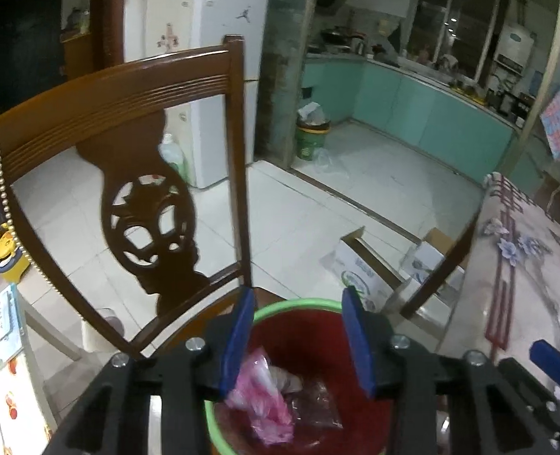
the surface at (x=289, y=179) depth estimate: 1696 millimetres
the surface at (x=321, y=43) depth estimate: 1674 millimetres
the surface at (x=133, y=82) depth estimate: 255 millimetres
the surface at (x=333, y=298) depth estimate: 1088 millimetres
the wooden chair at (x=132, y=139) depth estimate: 298 millimetres
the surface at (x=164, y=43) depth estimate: 1035 millimetres
